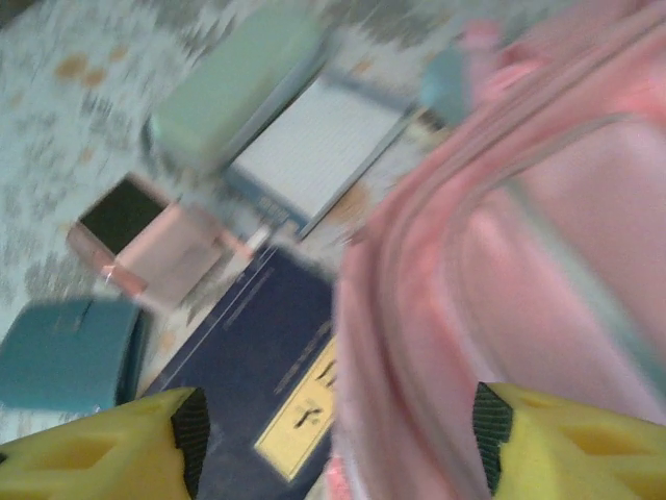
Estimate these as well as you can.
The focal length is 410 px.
The distance from the camera to the bag @ (541,259) is 169 millimetres.
Measured against the claw, the bag @ (541,259) lies right.
